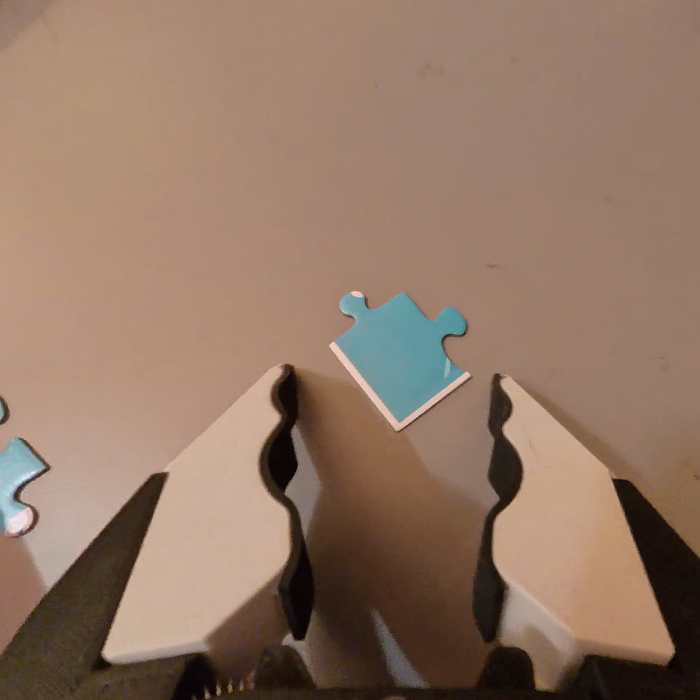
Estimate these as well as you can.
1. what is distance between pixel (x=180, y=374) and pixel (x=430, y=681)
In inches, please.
5.0 in
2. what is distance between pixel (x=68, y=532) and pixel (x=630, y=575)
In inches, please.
6.1 in
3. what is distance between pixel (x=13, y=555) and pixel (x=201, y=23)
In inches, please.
8.3 in
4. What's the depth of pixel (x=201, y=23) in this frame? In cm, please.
21.3 cm
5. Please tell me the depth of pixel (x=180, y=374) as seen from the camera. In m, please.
0.158 m
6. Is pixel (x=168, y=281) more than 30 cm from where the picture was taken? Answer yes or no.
no
